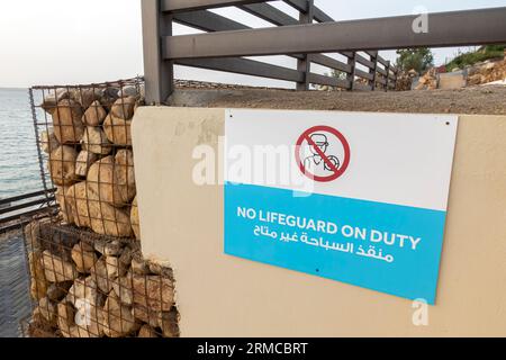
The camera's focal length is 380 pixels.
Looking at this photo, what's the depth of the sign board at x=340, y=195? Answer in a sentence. Seen from the camera, the sign board at x=340, y=195 lies at a depth of 161.4 cm.
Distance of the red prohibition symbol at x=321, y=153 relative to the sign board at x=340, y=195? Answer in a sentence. The vector from the sign board at x=340, y=195 to the red prohibition symbol at x=321, y=153 has a length of 19.5 cm.
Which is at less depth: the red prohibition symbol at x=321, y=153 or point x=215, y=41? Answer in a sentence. Between the red prohibition symbol at x=321, y=153 and point x=215, y=41, the lens is nearest to the red prohibition symbol at x=321, y=153.
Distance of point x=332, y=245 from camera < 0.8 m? No.
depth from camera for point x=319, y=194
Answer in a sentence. In camera coordinates, point x=319, y=194 has a depth of 165.1 cm.
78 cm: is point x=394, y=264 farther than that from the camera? Yes.
